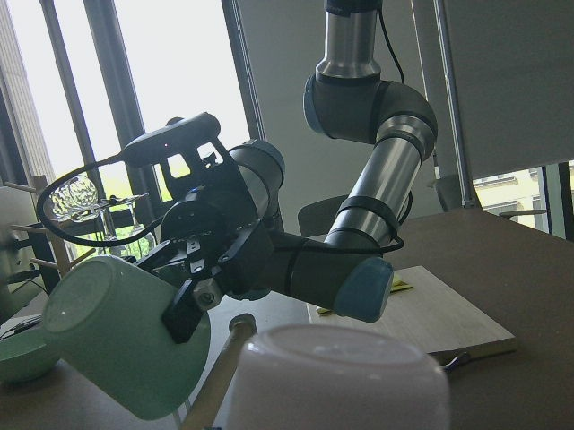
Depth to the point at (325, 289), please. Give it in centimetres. 42.2 centimetres
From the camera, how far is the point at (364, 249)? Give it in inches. 16.9 inches
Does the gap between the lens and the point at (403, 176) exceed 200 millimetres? Yep
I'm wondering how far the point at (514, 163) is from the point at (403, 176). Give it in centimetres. 218.9 centimetres
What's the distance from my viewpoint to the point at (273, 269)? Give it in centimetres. 43.4 centimetres
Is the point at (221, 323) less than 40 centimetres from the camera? Nope
